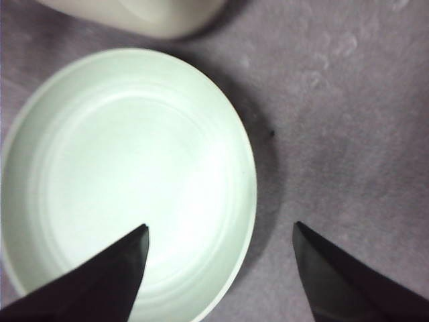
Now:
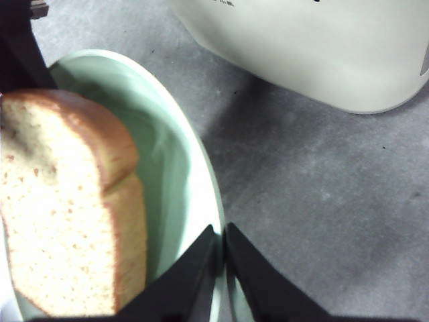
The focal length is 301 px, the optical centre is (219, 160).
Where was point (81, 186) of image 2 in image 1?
out of view
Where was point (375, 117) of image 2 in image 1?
[193, 42]
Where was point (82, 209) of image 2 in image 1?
out of view
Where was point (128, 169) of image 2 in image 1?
out of view
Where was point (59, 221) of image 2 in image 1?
out of view
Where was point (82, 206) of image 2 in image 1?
out of view
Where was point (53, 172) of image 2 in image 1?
out of view
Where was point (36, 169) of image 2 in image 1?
out of view
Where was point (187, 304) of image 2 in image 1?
on the gripper
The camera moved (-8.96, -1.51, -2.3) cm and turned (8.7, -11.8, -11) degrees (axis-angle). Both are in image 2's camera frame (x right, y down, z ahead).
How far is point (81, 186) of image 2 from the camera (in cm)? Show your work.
Match in image 1: out of view, so can't triangulate
Estimated depth ≈ 11.8 cm
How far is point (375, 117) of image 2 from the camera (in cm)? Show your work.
Match in image 1: (193, 42)
Lens distortion: small
With the camera's turn undone = (193, 42) rotated by (-8.7, 11.8, 11) degrees = (273, 94)
Parallax in x = 273 - 375 = -102 px
Pixels from centre = 273 - 219 = 54 px
Depth = (focal length · move right - pixels from centre · move ahead) / parallax = (301 · (-8.96) - 54 · (-2.3)) / (-102) = (-2696.96 - (-124.2)) / (-102) = -2572.76 / (-102) = 25.2 cm
